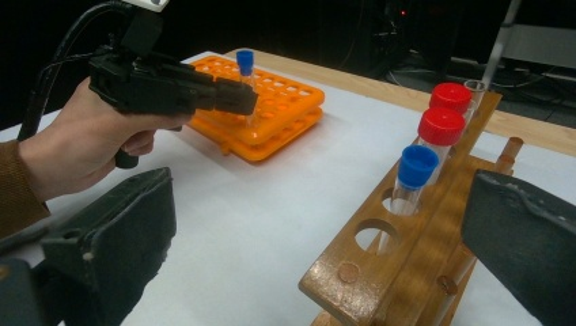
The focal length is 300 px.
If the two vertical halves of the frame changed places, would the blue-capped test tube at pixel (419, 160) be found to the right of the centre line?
no
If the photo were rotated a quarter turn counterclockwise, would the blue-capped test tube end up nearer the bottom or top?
top
